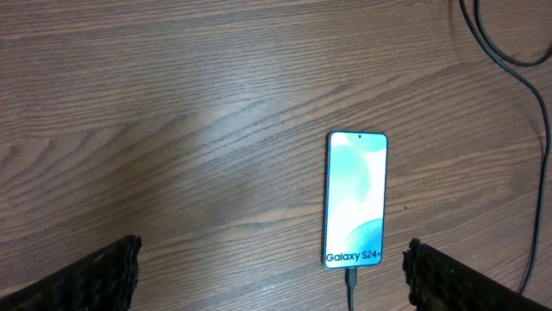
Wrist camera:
Euclidean distance, fingertips → the phone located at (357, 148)?
A) 16.3 centimeters B) 24.8 centimeters

B

